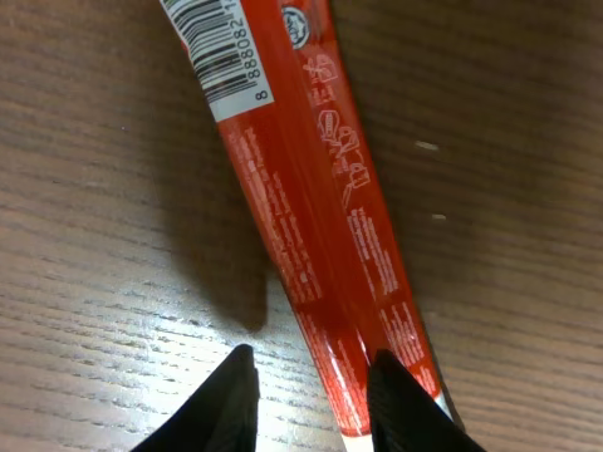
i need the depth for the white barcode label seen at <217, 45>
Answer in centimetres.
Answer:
It's roughly 7.9 centimetres from the lens.
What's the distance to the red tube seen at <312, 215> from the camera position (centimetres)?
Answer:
Roughly 8.7 centimetres.
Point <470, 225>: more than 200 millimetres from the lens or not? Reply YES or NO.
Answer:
NO
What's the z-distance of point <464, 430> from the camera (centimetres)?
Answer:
11.8 centimetres.
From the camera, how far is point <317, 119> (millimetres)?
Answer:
Approximately 84 millimetres.
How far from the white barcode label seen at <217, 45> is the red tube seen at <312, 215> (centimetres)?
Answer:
Just about 3.8 centimetres.
